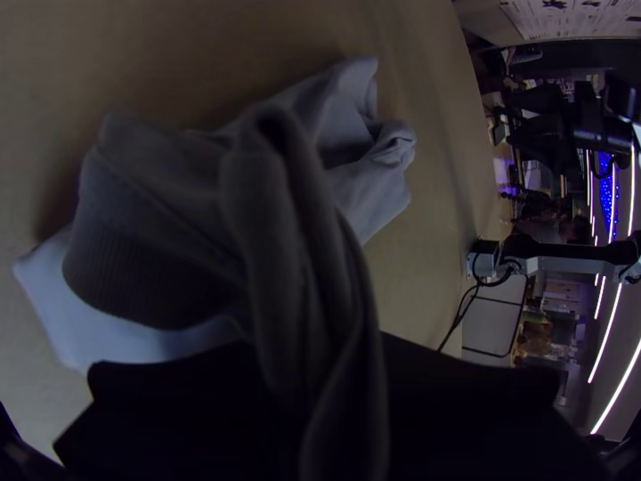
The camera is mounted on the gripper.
What is the depth value of the spot at x=510, y=307 in inches? A rough figure will do. 102
I'd like to know the distance between the spot at x=222, y=36 and the spot at x=510, y=307. (in inches) A rough figure will do. 126
What's nearer the camera in this picture, the spot at x=527, y=344 or the spot at x=222, y=36? spot at x=222, y=36
